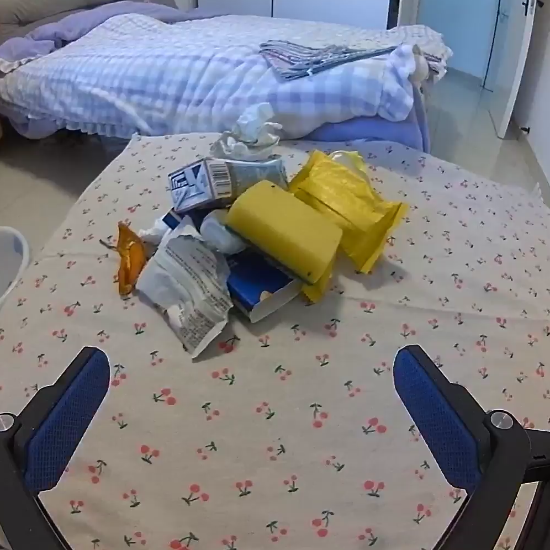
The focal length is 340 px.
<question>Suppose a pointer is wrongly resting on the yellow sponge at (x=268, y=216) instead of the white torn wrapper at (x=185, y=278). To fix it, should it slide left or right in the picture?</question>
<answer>Left.</answer>
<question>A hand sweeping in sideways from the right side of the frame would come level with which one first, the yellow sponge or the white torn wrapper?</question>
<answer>The yellow sponge.</answer>
